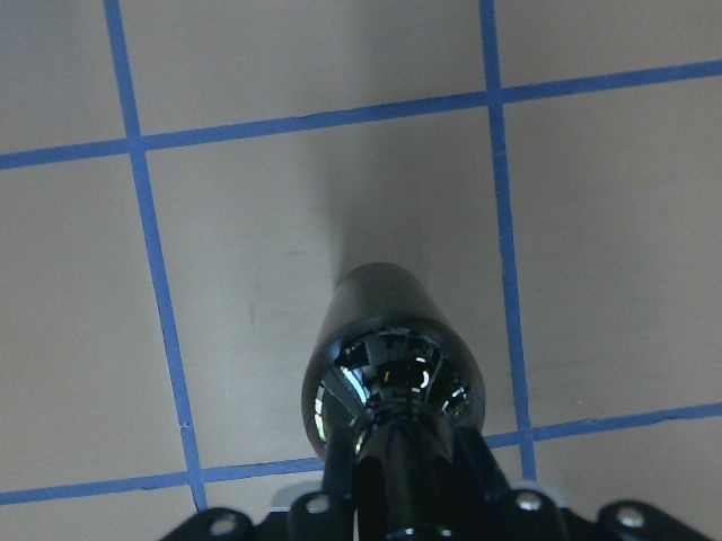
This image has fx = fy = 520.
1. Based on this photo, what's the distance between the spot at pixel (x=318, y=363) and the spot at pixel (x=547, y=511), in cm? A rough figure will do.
It comes to 11 cm.
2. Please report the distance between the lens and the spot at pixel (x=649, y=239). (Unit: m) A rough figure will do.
About 0.36 m.
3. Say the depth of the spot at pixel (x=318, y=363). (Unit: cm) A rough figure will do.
I'd say 20 cm.
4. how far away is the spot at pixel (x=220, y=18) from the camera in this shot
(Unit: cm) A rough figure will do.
About 34 cm.
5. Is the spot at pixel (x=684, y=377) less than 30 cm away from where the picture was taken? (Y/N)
N
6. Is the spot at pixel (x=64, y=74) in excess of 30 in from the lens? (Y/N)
N
